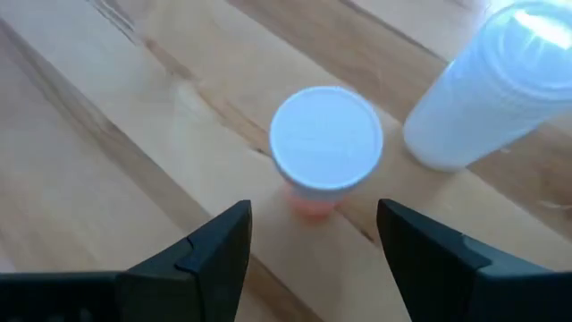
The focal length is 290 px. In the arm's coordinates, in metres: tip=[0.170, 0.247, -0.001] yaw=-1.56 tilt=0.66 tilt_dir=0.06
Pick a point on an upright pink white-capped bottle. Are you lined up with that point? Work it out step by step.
Upright pink white-capped bottle: pixel (326, 143)
Going straight down, the gripper lands at: (319, 209)
Error right in the image ≈ 0.000 m
Error up in the image ≈ 0.010 m
Image right, in the arm's axes = (cos(yaw), sin(yaw)) = (cos(-1.56), sin(-1.56)) = (0.011, -1.000)
Image up, in the arm's axes = (-sin(yaw), cos(yaw)) = (1.000, 0.011)
Move = error right · image right + error up · image up = 0.000 · (0.011, -1.000) + 0.010 · (1.000, 0.011) = (0.010, 0.000) m
Goal = tip + move = (0.170, 0.247) + (0.010, 0.000) = (0.180, 0.247) m
Distance to move = √(0.010² + 0.000²) = 0.010 m
Lined up (within 0.02 m)? 0.010 < 0.02, so yes
